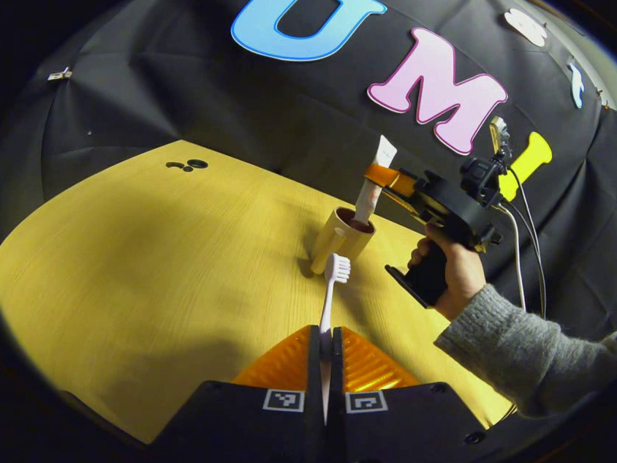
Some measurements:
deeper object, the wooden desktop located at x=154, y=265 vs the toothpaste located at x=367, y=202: The toothpaste.
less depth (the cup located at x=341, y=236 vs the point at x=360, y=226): The cup located at x=341, y=236.
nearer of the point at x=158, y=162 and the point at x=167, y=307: The point at x=167, y=307.
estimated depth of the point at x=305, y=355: 100 millimeters.
